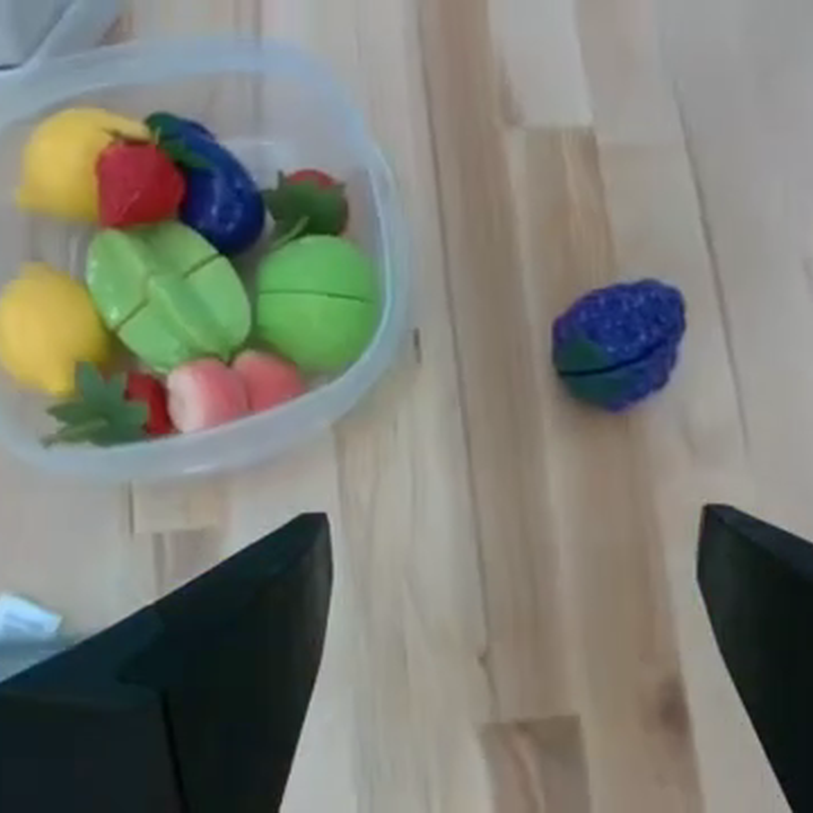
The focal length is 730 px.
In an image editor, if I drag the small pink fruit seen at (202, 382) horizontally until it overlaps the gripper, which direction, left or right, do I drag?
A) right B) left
A)
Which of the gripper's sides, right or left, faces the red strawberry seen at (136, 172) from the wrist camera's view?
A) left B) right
A)
